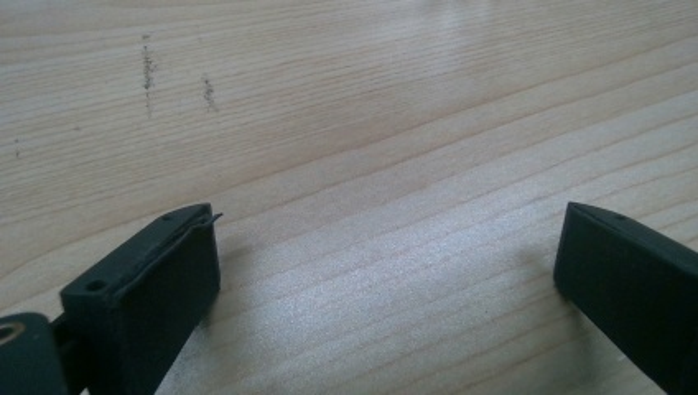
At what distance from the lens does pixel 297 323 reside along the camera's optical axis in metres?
0.09

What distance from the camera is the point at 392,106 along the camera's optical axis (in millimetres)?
125

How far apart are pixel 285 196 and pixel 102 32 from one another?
0.11 m

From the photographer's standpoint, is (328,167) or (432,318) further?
(328,167)

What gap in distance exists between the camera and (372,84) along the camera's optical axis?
12.9cm

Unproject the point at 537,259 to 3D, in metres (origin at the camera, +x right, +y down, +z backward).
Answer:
(0.053, 0.017, -0.101)

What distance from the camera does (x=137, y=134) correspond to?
120mm

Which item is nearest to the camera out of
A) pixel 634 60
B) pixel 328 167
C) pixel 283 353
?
pixel 283 353

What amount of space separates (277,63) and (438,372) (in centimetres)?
11.5

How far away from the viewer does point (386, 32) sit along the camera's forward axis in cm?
14.1

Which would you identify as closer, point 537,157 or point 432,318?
point 432,318

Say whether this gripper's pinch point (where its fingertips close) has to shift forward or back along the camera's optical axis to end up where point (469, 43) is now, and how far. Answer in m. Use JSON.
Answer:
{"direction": "forward", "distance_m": 0.025}

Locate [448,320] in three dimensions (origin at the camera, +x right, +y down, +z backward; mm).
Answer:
(26, 32, -93)

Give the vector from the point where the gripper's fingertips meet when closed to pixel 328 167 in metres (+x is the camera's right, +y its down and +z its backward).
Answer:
(-0.016, -0.017, 0.000)

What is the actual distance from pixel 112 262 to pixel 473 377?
0.08m

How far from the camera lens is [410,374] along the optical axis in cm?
8.8

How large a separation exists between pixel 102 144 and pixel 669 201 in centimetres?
18.1

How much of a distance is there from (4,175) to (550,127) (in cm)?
17.9

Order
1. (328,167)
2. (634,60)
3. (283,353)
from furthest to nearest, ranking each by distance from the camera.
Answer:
(634,60) → (328,167) → (283,353)

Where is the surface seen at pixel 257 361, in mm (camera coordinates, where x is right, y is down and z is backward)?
(-23, 41, -89)

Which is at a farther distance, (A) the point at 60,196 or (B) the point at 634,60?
(B) the point at 634,60

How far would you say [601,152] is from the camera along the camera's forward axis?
0.383 ft

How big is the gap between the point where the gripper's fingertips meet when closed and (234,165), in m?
0.05

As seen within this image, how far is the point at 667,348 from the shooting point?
62mm

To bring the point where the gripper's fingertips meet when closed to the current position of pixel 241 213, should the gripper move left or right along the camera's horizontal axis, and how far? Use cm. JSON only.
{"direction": "left", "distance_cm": 4.2}

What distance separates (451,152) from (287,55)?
0.07 m

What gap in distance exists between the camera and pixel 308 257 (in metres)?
0.10
